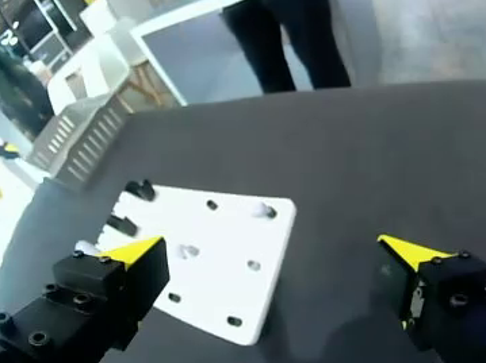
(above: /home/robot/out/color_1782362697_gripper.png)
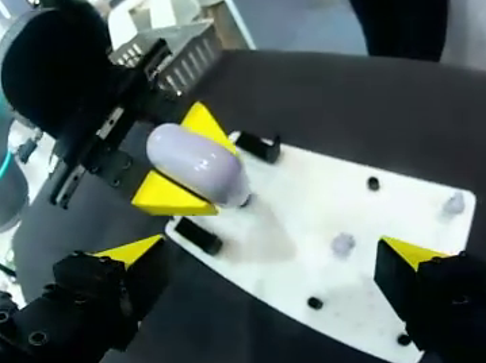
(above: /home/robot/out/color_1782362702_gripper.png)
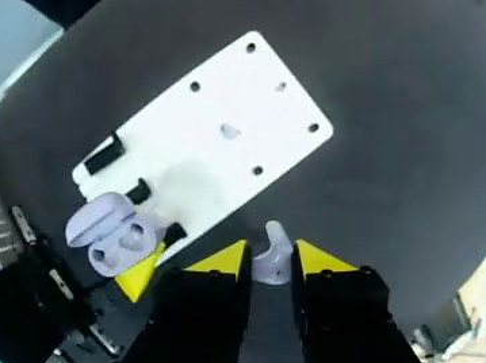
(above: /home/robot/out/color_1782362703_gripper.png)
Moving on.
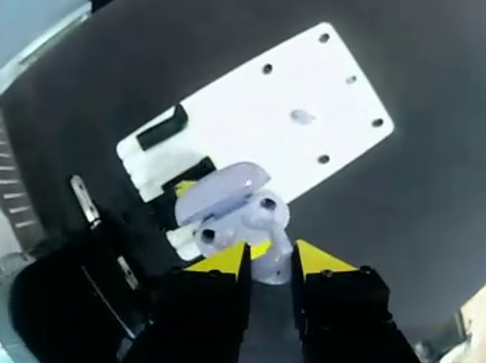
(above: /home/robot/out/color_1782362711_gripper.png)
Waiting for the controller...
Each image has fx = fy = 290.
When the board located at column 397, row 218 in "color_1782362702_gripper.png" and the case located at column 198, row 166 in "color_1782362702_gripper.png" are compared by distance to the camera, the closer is the case.
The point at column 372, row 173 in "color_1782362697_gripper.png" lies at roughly 27.8 cm from the camera.
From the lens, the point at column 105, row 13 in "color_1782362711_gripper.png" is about 30.8 cm away.
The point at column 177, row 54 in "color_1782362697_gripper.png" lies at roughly 167.1 cm from the camera.
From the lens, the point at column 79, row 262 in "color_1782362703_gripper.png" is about 34.2 cm away.
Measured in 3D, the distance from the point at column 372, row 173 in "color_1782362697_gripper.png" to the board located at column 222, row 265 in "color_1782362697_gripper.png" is 18.6 cm.
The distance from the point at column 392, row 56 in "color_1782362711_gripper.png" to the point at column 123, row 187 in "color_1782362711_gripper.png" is 36.9 cm.
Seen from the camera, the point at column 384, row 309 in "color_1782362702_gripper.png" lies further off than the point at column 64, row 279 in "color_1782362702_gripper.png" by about 12.3 cm.
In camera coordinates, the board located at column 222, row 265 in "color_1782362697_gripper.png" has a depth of 29.9 cm.
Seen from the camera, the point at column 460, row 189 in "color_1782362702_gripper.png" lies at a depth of 20.5 cm.
